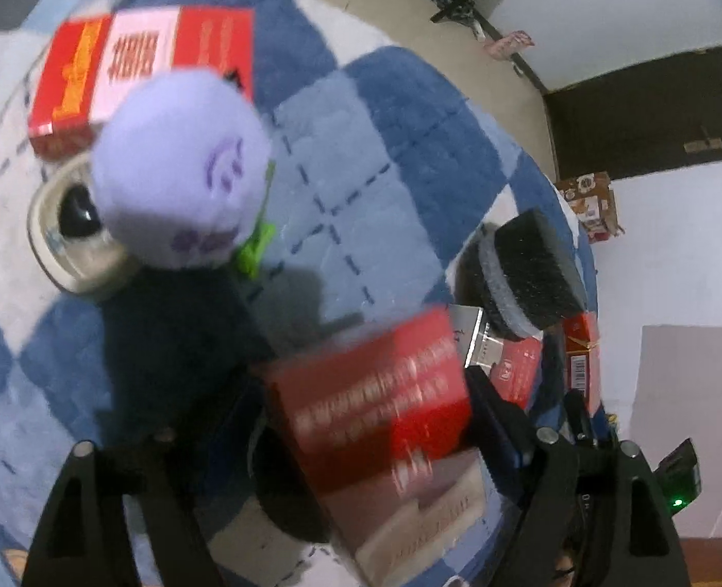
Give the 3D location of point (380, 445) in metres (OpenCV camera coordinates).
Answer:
(0.005, 0.040, 0.076)

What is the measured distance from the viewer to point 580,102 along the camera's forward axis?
4.860 ft

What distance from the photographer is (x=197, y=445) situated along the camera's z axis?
63 mm

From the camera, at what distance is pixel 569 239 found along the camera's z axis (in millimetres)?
268

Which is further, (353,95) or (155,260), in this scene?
(353,95)

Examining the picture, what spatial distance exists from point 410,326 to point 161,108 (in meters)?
0.082

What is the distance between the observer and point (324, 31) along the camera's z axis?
12.8 centimetres

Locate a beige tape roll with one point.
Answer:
(64, 247)

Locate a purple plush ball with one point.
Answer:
[183, 170]

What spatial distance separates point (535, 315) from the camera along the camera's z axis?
145 millimetres

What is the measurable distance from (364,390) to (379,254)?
0.082 meters

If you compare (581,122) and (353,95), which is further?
(581,122)

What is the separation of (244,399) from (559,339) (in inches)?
10.63

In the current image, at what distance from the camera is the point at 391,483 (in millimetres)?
77

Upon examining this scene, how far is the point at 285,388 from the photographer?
0.226 feet

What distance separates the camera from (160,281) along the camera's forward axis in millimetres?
99

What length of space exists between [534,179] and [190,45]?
0.267m

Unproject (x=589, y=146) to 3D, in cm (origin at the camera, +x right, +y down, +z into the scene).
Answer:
(146.5, -92.8, 144.6)

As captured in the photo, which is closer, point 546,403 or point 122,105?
point 122,105
